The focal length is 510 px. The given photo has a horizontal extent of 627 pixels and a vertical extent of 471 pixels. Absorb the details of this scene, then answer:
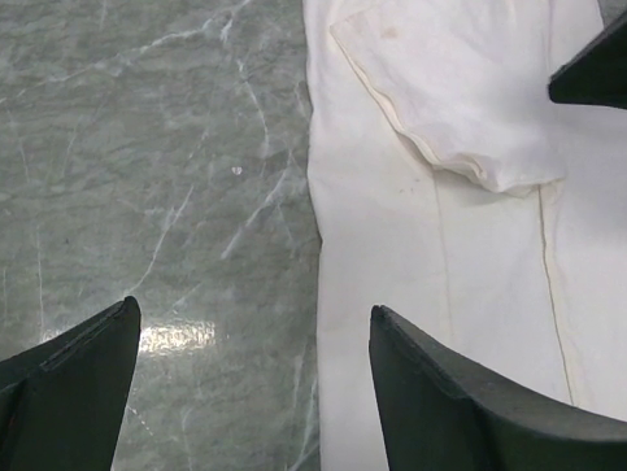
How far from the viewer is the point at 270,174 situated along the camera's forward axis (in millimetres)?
374

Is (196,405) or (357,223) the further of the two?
(357,223)

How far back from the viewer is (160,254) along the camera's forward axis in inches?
13.46

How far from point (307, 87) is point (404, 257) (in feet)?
0.497

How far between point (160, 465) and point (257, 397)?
7.3 cm

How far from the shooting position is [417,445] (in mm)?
102

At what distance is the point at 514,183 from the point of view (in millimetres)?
410

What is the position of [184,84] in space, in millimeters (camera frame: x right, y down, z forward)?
(-98, -114, 382)

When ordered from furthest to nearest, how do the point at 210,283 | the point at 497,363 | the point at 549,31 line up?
the point at 549,31
the point at 497,363
the point at 210,283

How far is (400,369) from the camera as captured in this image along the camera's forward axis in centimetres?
11.6

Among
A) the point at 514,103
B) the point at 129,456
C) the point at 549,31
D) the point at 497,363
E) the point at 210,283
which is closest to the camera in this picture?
the point at 129,456

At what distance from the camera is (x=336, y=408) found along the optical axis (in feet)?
1.098

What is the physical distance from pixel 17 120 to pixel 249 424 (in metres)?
0.269

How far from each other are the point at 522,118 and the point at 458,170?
0.251 feet

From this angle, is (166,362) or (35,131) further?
(35,131)

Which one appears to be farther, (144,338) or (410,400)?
(144,338)

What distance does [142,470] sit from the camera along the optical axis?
301mm

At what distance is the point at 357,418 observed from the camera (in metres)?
0.335

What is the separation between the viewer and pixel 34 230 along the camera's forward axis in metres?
0.330

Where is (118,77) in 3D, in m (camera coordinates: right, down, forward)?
(-0.146, -0.119, 0.374)

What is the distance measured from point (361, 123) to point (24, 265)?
0.866 ft

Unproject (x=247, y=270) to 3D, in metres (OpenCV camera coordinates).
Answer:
(-0.046, 0.024, 0.350)

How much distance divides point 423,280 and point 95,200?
24.0 cm
